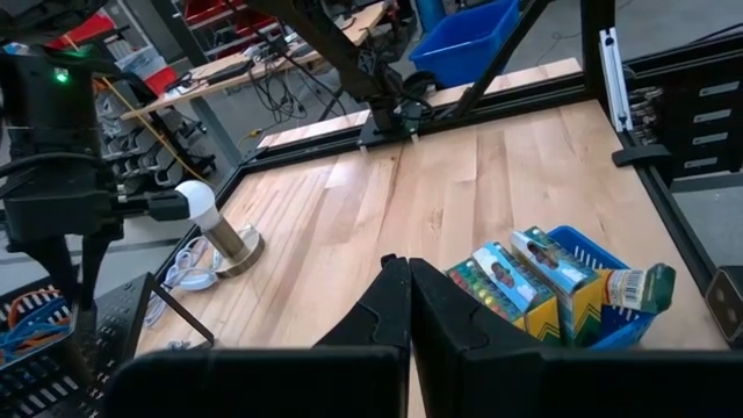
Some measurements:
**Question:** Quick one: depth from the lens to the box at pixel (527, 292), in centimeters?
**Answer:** I'd estimate 26.9 cm.

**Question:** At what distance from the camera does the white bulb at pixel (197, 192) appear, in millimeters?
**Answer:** Depth: 545 mm.

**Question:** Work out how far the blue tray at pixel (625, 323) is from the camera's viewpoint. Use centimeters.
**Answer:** The blue tray at pixel (625, 323) sits about 28.7 cm away.

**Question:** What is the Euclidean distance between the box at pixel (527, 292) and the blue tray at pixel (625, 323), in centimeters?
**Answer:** Estimated: 9.0 cm.

